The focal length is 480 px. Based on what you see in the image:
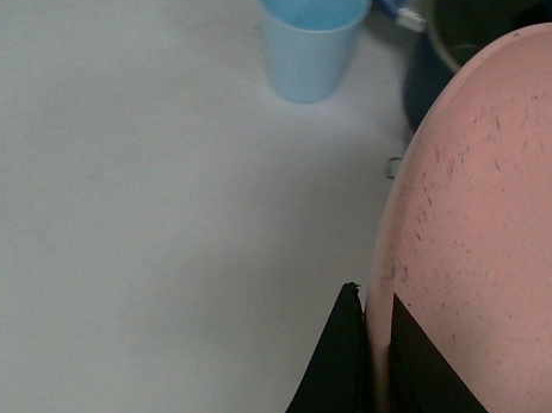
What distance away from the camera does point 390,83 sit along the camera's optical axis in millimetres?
389

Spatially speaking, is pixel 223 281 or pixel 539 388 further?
pixel 223 281

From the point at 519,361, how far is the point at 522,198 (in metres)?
0.05

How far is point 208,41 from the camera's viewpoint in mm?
404

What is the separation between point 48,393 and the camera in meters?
0.27

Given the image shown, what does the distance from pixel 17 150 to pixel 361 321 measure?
336mm

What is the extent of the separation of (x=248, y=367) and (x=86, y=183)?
168 mm

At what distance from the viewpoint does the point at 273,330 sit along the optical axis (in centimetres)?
29.0

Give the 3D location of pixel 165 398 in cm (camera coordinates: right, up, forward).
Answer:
(-6.1, -10.6, 27.1)

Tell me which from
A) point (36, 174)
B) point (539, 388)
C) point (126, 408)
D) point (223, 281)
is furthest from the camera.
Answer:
point (36, 174)

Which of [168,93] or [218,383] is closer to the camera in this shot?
[218,383]

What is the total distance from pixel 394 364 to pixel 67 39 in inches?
16.11

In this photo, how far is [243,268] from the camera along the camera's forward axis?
1.017 ft

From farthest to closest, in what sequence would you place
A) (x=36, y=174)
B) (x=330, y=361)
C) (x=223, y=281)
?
(x=36, y=174) > (x=223, y=281) > (x=330, y=361)

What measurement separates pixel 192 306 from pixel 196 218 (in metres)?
0.06

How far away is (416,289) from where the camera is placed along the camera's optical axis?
0.12 m

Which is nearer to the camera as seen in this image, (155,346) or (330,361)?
(330,361)

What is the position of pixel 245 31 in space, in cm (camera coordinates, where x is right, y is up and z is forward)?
(-2.6, 15.2, 41.0)

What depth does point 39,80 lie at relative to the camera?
1.246ft

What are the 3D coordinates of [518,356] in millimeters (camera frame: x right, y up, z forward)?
(67, -41, 127)

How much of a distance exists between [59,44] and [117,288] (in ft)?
0.73

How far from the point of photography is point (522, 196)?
141 mm

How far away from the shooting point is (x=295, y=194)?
0.34 metres
